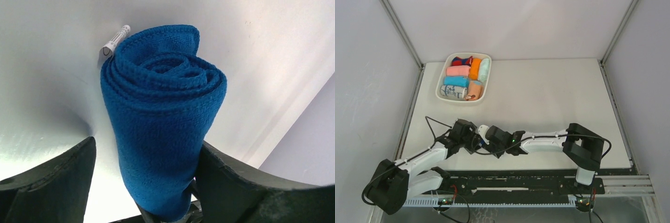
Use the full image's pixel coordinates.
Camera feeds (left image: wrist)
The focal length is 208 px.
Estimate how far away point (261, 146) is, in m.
0.545
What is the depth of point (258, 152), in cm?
56.7
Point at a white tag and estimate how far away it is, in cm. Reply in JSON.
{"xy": [115, 41], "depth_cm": 12.3}
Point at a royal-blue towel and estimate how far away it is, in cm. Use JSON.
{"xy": [164, 125], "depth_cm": 9.5}
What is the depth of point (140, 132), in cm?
10.1
